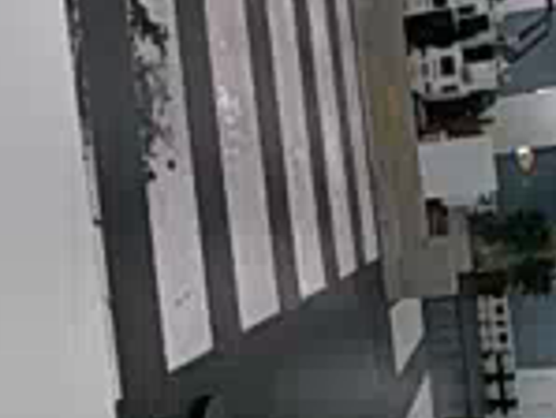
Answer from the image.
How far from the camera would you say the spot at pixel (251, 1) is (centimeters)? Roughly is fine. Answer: 394 centimeters
